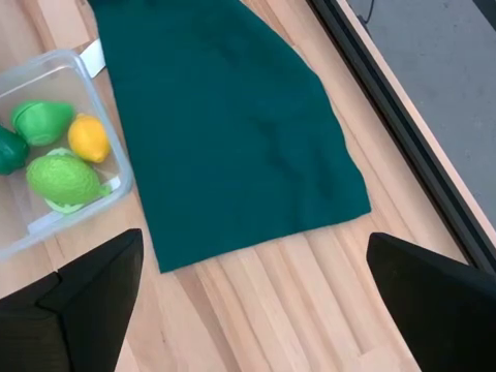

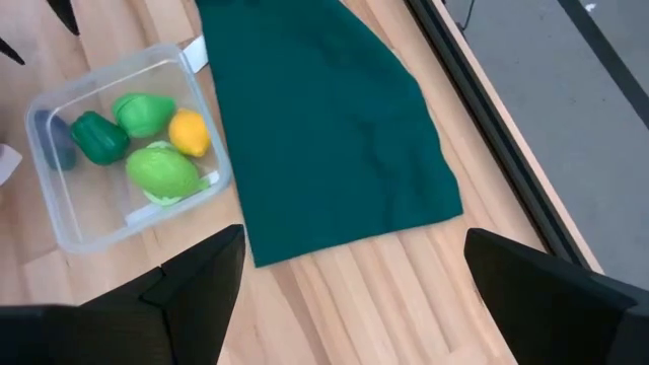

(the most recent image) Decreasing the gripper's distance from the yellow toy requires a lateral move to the left.
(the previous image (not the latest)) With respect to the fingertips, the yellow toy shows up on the left side of the frame.
